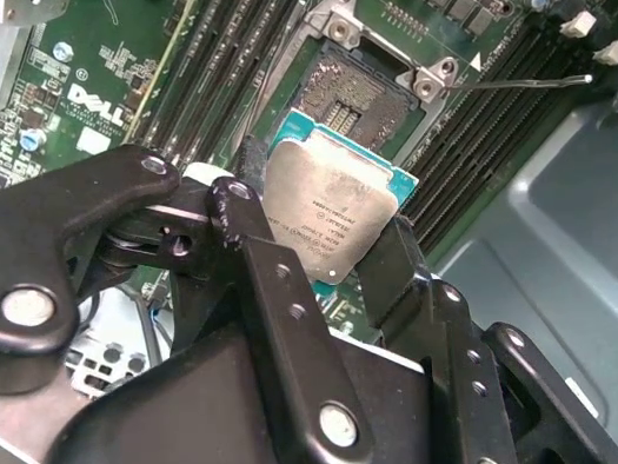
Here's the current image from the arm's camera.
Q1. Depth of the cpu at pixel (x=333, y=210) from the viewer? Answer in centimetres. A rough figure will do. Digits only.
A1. 14

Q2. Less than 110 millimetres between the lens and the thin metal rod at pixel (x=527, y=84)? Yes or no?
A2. no

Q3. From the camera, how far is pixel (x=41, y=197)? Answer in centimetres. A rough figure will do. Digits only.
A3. 8

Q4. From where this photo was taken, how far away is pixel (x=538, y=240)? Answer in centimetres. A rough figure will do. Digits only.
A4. 21

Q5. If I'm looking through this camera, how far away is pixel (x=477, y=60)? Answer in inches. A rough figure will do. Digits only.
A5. 8

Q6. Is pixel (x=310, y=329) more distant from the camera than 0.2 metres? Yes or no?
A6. no

